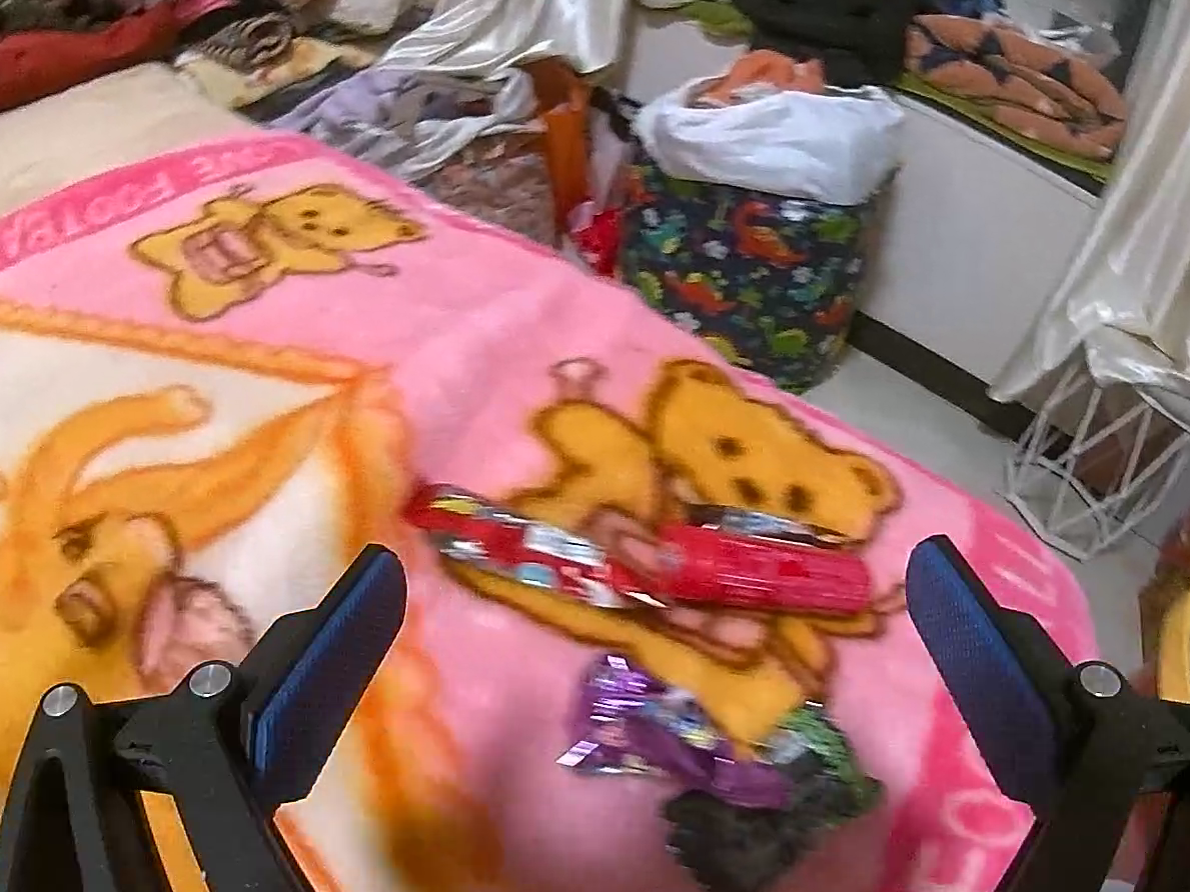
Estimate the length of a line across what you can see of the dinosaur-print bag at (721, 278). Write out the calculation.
Real size ≈ 49.2 cm
Endpoints: (620, 265), (857, 296)
Size in pixels = √((857 − 620)² + (296 − 265)²) = 239 px
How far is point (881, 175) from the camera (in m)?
1.040
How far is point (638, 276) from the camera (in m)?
1.260
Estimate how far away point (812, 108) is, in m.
0.959
